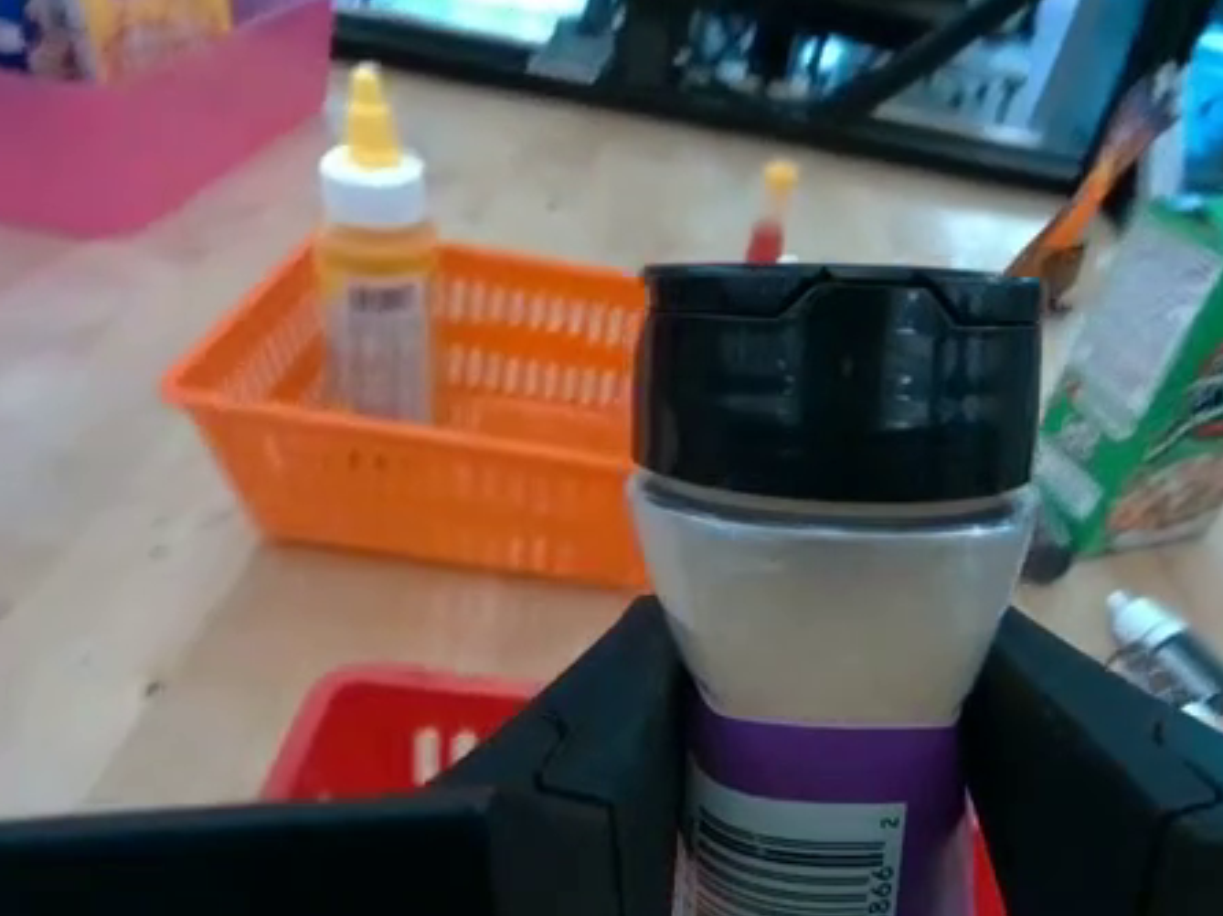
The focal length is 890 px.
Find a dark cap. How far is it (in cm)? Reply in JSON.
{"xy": [832, 377], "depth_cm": 7.3}
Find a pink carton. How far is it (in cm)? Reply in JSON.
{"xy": [4, 146], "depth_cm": 35.0}
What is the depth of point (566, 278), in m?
0.311
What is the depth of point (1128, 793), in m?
0.064
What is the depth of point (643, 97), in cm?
64.8
